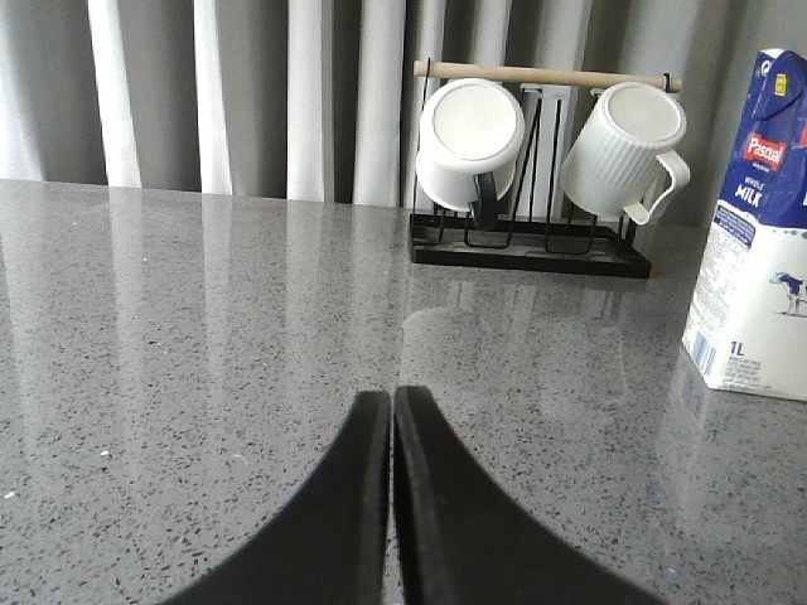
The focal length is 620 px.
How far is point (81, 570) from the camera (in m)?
0.23
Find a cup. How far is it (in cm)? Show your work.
Location: (634, 126)
Endpoints: (584, 128), (685, 185)
Size in pixels = √((685 − 584)² + (185 − 128)²) = 116 px
Real size ≈ 9.6 cm
Depth = focal length × real size / size in pixels = 620 × 9.6 / 116 = 51.3 cm
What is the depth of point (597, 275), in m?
0.58
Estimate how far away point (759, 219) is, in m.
0.36
